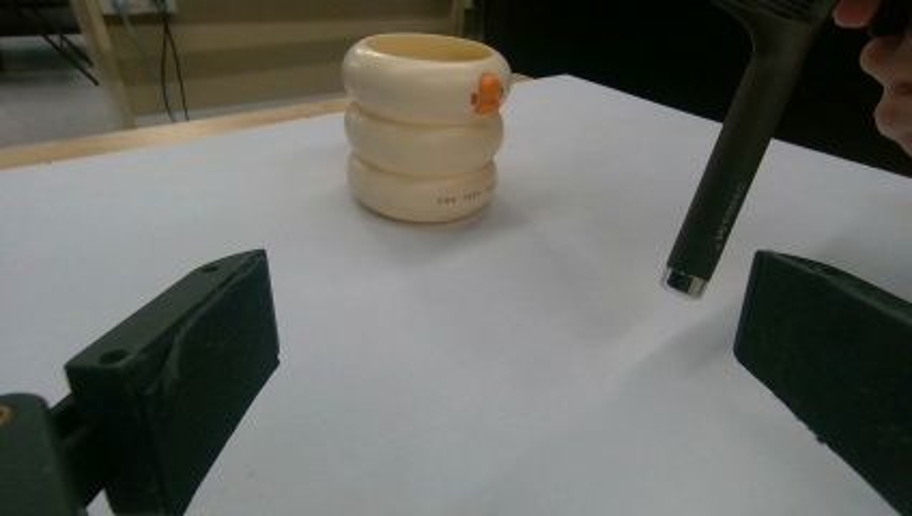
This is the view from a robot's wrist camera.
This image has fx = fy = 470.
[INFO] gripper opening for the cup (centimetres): 9.6
